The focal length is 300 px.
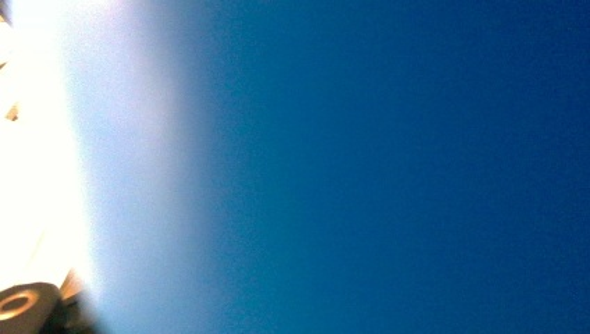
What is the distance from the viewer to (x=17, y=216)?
28.3cm

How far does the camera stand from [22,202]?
296 millimetres

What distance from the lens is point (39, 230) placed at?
0.30 metres
